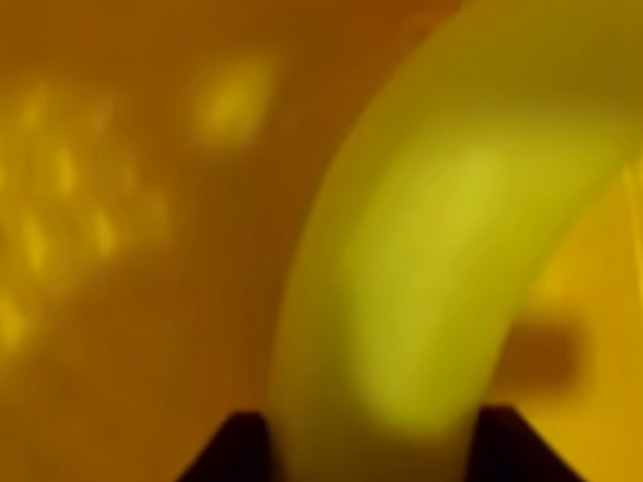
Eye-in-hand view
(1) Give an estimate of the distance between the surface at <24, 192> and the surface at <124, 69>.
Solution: 3.5 cm
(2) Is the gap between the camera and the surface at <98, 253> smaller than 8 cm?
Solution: no
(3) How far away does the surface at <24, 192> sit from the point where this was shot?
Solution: 16.8 cm
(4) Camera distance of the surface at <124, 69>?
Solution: 17.7 cm
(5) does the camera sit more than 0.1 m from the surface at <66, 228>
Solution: yes
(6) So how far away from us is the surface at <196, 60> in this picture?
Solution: 19.3 cm
